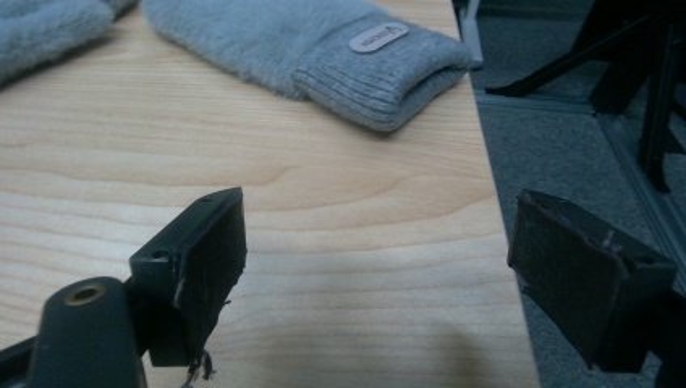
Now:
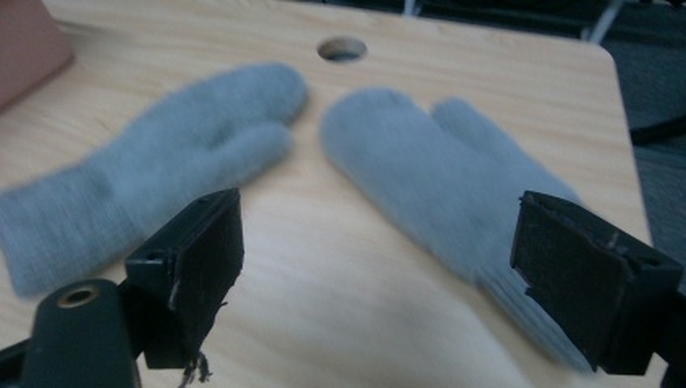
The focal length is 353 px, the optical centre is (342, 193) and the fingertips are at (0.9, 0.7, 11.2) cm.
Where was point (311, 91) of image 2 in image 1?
out of view
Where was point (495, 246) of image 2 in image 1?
[305, 45]
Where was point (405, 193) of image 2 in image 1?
[220, 25]
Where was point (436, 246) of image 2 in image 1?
[253, 65]
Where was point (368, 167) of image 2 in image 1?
[185, 15]
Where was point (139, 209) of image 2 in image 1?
out of view
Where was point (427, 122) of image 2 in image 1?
out of view
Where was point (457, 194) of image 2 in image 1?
[267, 10]
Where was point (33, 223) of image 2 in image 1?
out of view
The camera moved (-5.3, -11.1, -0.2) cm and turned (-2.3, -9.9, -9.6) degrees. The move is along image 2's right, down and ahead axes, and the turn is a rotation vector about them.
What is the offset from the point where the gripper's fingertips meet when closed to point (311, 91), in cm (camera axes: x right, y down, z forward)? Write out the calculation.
In image 1: out of view, so can't triangulate
Estimated depth ≈ 31.0 cm
Right of the camera = (x - centre x) * depth / focal length = (311 - 342) * 31.0 / 353 = -2.7 cm
Down from the camera = (y - centre y) * depth / focal length = (91 - 193) * 31.0 / 353 = -9.0 cm
From the fingertips = (right, down, depth) - fingertips = (-2.7, -9.0, 31.0) - (0.9, 0.7, 11.2) = (-3.6, -9.7, 19.8) cm
Between the fingers? no
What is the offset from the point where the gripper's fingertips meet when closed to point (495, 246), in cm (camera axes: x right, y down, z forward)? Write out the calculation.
In image 1: (305, 45)
Lens distortion: small
Without the rotation = (305, 45) rotated by (2.3, 9.9, 9.6) degrees = (393, 29)
Disparity in y = 29 - 246 = -217 px
Pixels from centre = 29 - 193 = -164 px
Depth = (focal length * move down - pixels from centre * move ahead) / disparity = (353 * (-11.1) - (-164) * (-0.2)) / (-217) = (-3918.3 - 32.8) / (-217) = -3951.1 / (-217) = 18.2 cm
Right of the camera = (x - centre x) * depth / focal length = (495 - 342) * 18.2 / 353 = 7.9 cm
Down from the camera = (y - centre y) * depth / focal length = (246 - 193) * 18.2 / 353 = 2.7 cm
From the fingertips = (right, down, depth) - fingertips = (7.9, 2.7, 18.2) - (0.9, 0.7, 11.2) = (7.0, 2.0, 7.0) cm
Between the fingers? no
